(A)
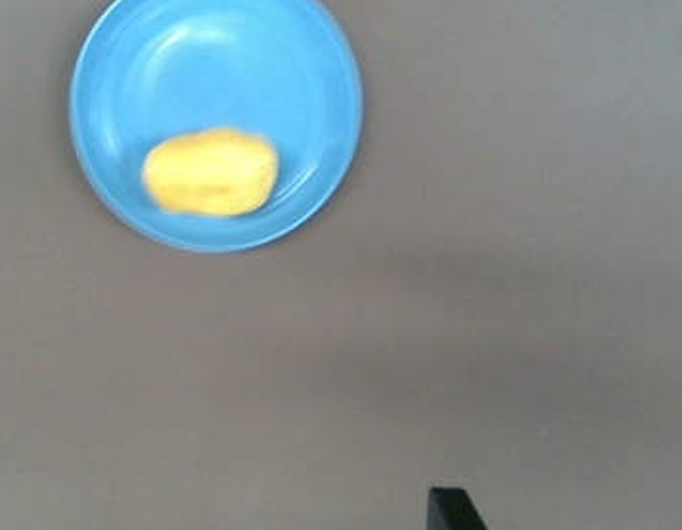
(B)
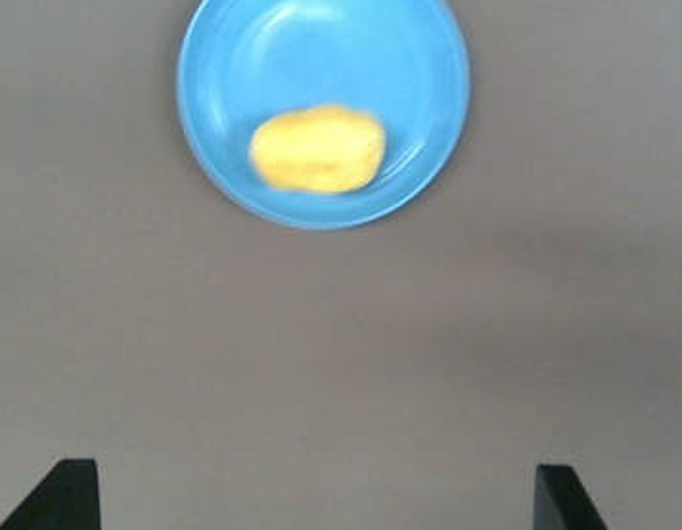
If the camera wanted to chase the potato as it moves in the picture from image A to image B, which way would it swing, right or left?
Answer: Right
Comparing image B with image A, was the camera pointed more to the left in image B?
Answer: Yes
